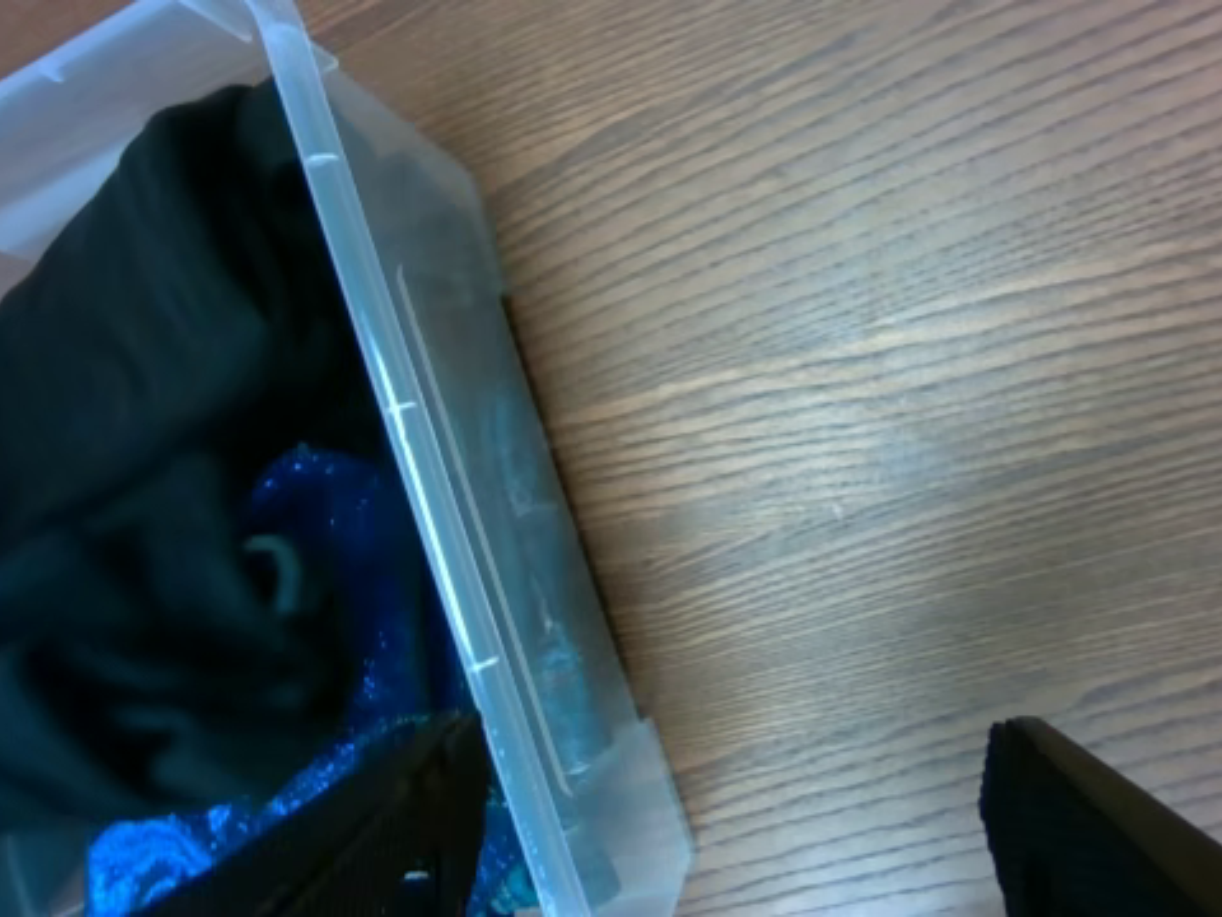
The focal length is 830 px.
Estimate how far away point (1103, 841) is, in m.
0.067
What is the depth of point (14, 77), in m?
0.279
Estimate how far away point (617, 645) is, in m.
0.377
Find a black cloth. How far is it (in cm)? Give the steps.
Position in the image: (138, 696)
Edges: (156, 115), (156, 811)
Span in the image = 811 - 115 = 696 px
True span ≈ 22.0 cm
Depth = focal length × true span / span in the image = 830 × 22.0 / 696 = 26.2 cm
